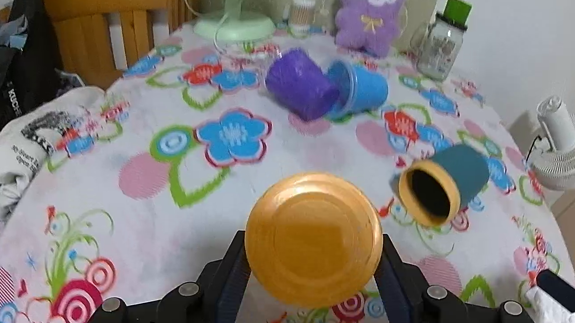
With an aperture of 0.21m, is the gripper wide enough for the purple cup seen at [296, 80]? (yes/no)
Yes.
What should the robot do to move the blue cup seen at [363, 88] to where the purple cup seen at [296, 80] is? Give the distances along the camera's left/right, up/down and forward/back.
Left by 0.079m, up by 0.003m and back by 0.018m.
